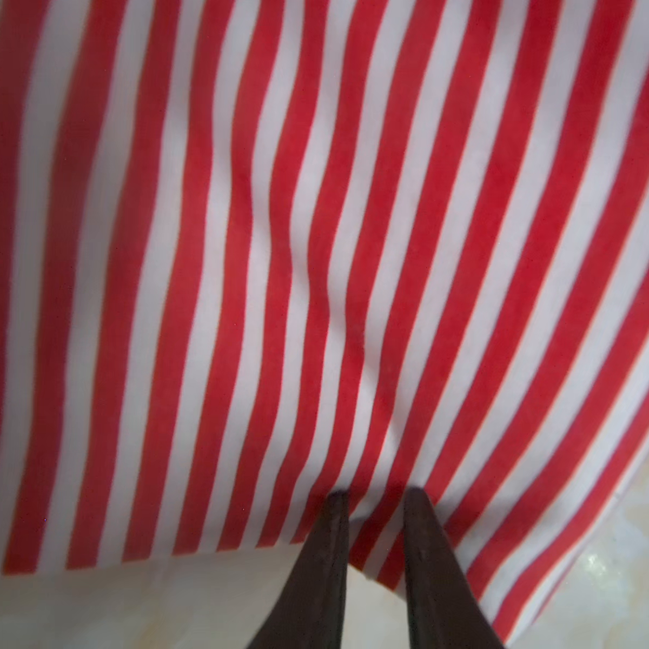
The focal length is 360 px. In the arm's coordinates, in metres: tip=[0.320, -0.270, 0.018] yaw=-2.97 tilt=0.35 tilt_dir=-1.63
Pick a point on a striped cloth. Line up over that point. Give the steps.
Striped cloth: at (252, 258)
Going straight down, the gripper lands at: (365, 524)
Gap right in the image ~ -0.024 m
Gap up in the image ~ 0.064 m
Image right, in the arm's axes = (cos(yaw), sin(yaw)) = (cos(-2.97), sin(-2.97)) = (-0.985, -0.171)
Image up, in the arm's axes = (-sin(yaw), cos(yaw)) = (0.171, -0.985)
Move = gap right * image right + gap up * image up = -0.024 * (-0.985, -0.171) + 0.064 * (0.171, -0.985) = (0.035, -0.059) m
New position = tip + move = (0.320, -0.270) + (0.035, -0.059) = (0.355, -0.329) m
Length of the move = sqrt(0.035**2 + (-0.059)**2) = 0.069 m
Already lined up (within 0.02 m)? 0.069 >= 0.02, so no
